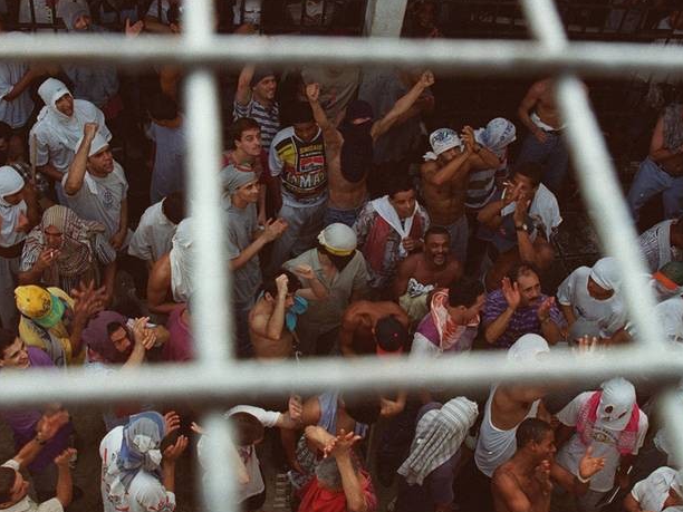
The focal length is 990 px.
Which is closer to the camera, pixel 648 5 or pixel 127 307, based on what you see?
pixel 127 307

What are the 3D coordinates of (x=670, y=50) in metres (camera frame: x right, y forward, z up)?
(0.60, 1.81, 0.38)

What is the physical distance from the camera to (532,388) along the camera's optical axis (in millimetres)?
4323

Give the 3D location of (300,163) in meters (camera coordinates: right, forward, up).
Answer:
(-0.24, 5.73, 0.54)

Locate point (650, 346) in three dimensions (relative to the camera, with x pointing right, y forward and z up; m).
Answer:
(0.48, 1.53, -0.14)

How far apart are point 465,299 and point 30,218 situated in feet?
7.91

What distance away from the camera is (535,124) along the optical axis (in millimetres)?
6657

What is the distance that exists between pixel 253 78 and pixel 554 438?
3.06 meters

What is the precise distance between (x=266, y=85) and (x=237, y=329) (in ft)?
4.87

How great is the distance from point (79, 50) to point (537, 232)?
4.62 metres

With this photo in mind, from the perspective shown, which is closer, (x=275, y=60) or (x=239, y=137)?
(x=275, y=60)

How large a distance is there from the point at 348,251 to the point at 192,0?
342 cm

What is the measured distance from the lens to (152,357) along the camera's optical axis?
5.65m

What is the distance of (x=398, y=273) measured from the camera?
18.2 feet

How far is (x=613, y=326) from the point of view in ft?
17.6

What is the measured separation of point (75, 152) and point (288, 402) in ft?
6.90

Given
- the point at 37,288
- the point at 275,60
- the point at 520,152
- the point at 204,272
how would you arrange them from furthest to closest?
the point at 520,152
the point at 37,288
the point at 275,60
the point at 204,272

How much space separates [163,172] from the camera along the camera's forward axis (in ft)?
19.6

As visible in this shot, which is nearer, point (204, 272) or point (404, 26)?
point (204, 272)

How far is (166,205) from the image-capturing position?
521 centimetres

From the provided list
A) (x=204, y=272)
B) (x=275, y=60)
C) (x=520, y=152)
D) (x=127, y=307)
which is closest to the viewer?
(x=204, y=272)

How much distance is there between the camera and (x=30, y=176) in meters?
5.80

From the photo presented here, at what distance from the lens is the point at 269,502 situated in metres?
5.48
